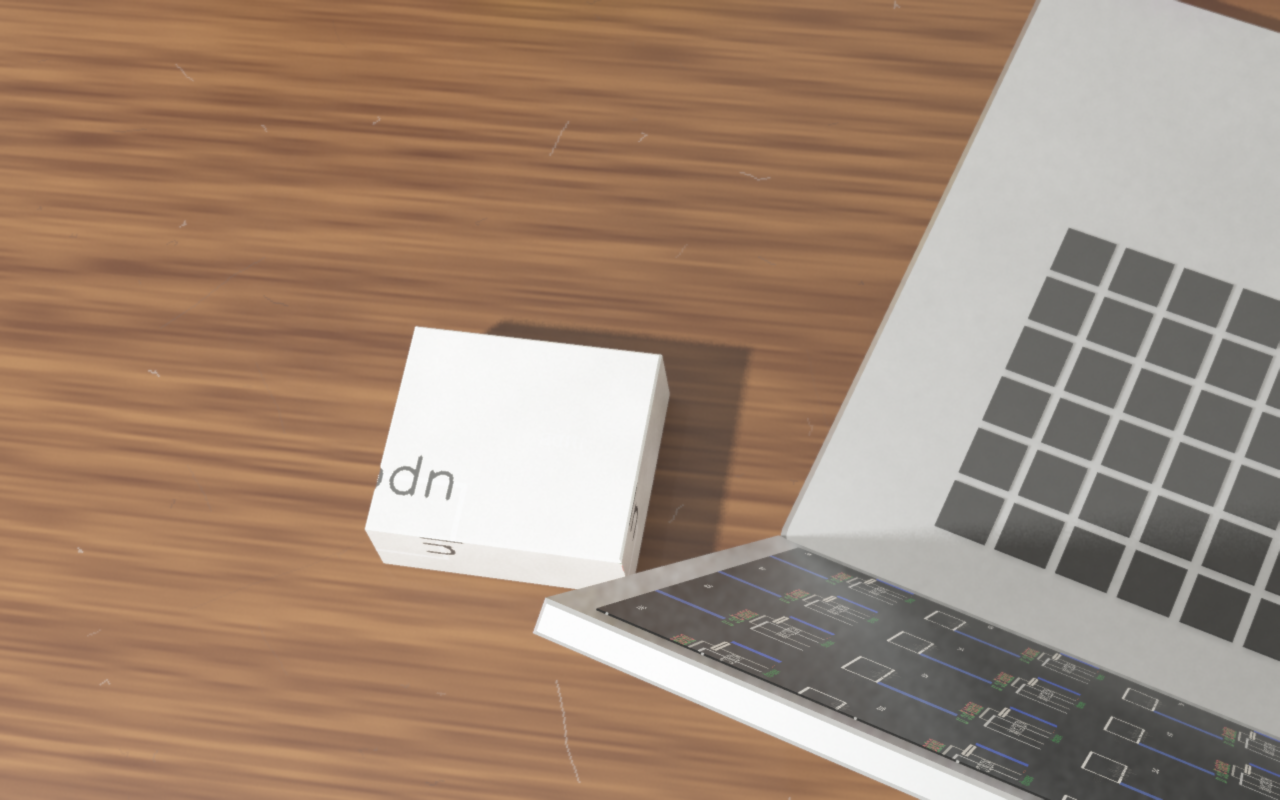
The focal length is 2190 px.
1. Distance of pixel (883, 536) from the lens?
I'd estimate 0.655 metres.
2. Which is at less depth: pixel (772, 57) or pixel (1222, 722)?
That's pixel (1222, 722).
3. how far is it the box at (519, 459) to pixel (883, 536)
I get 0.112 metres.
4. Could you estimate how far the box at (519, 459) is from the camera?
The camera is 0.659 metres from the box at (519, 459).
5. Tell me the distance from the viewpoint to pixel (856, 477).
Roughly 0.664 metres.
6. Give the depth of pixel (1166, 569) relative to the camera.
The depth is 0.641 metres.
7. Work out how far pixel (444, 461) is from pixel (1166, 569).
approx 0.217 metres
